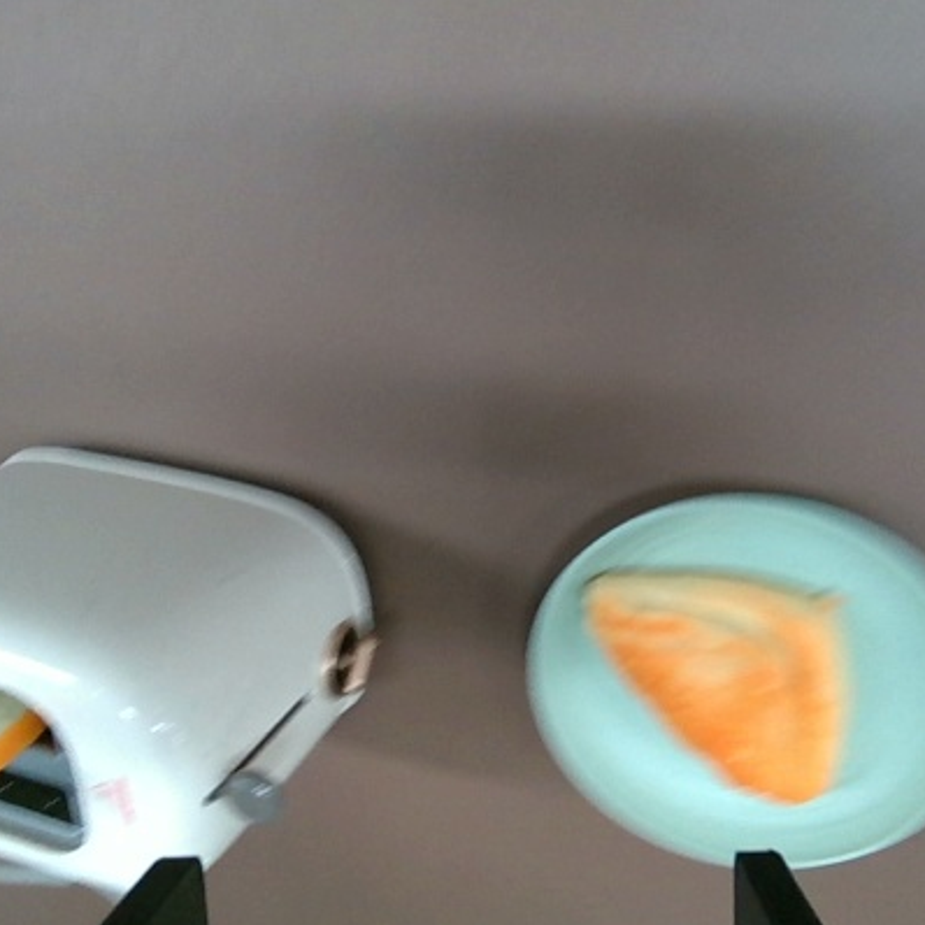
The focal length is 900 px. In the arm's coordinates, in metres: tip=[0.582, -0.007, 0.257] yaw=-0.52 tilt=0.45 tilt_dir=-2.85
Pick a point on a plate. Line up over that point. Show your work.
Plate: at (921, 747)
Going straight down, the gripper lands at: (709, 405)
Gap right in the image ≈ 0.107 m
Gap up in the image ≈ -0.149 m
Image right, in the arm's axes = (cos(yaw), sin(yaw)) = (cos(-0.52), sin(-0.52)) = (0.868, -0.497)
Image up, in the arm's axes = (-sin(yaw), cos(yaw)) = (0.497, 0.868)
Move = gap right · image right + gap up · image up = 0.107 · (0.868, -0.497) + (-0.149) · (0.497, 0.868) = (0.019, -0.183) m
Goal = tip + move = (0.582, -0.007) + (0.019, -0.183) = (0.601, -0.190) m
Length of the move = √(0.019² + (-0.183)²) = 0.184 m
Lined up to begin with (within 0.02 m)? 0.184 ≥ 0.02, so no
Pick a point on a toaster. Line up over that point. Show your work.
Toaster: at (131, 596)
Going straight down, the gripper lands at: (709, 405)
Gap right in the image ≈ -0.214 m
Gap up in the image ≈ -0.063 m
Image right, in the arm's axes = (cos(yaw), sin(yaw)) = (cos(-0.52), sin(-0.52)) = (0.868, -0.497)
Image up, in the arm's axes = (-sin(yaw), cos(yaw)) = (0.497, 0.868)
Move = gap right · image right + gap up · image up = -0.214 · (0.868, -0.497) + (-0.063) · (0.497, 0.868) = (-0.217, 0.052) m
Goal = tip + move = (0.582, -0.007) + (-0.217, 0.052) = (0.365, 0.045) m
Length of the move = √((-0.217)² + 0.052²) = 0.223 m
Lined up to begin with (within 0.02 m)? 0.223 ≥ 0.02, so no
